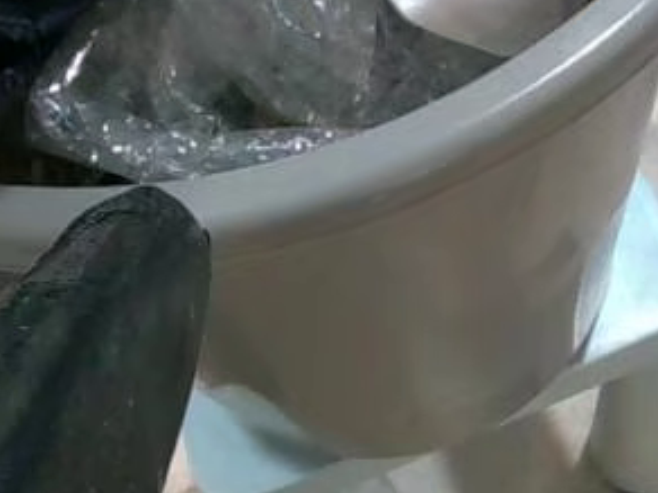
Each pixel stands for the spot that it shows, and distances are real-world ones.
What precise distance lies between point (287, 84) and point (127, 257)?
0.480 ft

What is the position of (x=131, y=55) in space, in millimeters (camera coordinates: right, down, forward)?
(-49, -48, 234)

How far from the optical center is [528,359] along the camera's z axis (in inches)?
15.90

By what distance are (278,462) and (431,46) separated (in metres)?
0.317

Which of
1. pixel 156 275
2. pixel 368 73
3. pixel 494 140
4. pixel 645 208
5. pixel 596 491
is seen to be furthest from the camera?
pixel 596 491

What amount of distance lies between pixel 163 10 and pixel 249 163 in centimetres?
6.0

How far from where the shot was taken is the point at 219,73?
23.6 cm

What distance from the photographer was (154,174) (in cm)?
20.8

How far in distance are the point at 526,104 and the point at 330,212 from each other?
47 mm

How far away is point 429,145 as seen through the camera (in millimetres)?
185

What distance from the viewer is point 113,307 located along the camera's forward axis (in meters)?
0.080

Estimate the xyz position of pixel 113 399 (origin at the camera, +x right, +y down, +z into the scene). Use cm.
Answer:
(-1.7, 1.3, 7.7)

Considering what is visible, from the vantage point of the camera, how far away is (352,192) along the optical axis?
0.185 metres

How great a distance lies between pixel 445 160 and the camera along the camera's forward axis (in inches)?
7.30

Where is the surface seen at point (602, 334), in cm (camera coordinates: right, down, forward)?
(14.7, 4.8, 47.6)

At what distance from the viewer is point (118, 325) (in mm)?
80

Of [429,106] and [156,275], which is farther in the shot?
[429,106]

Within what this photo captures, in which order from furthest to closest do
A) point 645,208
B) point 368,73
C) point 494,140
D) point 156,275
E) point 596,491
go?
1. point 596,491
2. point 645,208
3. point 368,73
4. point 494,140
5. point 156,275

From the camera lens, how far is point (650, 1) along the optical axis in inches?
7.55

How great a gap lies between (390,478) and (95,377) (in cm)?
70.2

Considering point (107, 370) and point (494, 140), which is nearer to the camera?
point (107, 370)
